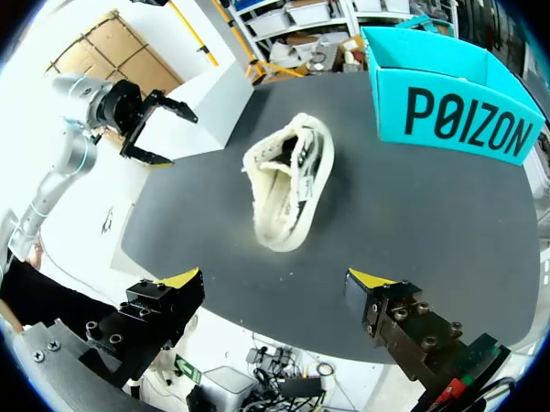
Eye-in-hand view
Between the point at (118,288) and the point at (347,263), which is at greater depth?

The point at (118,288), it's more distant.

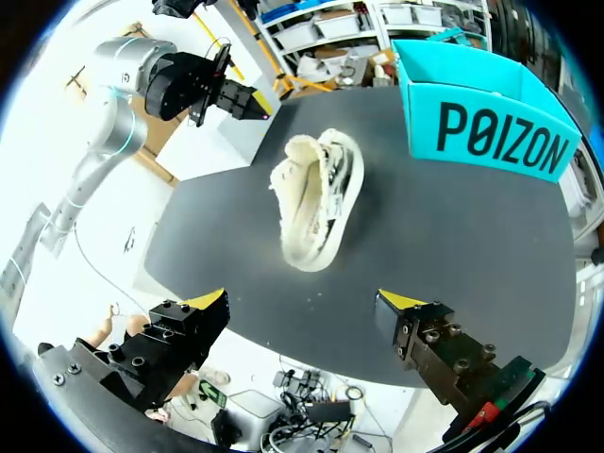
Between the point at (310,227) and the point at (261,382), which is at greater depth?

The point at (261,382), it's more distant.

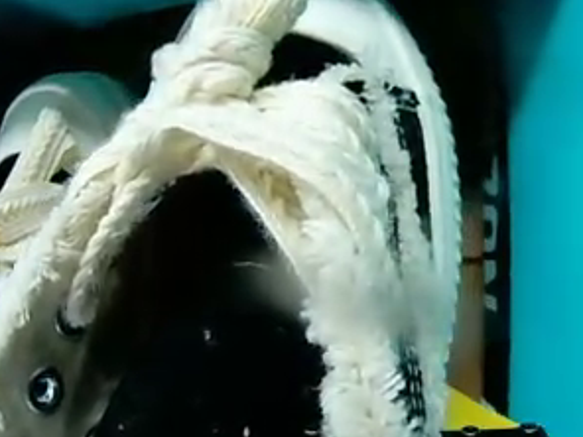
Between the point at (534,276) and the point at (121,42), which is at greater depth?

The point at (121,42), it's more distant.

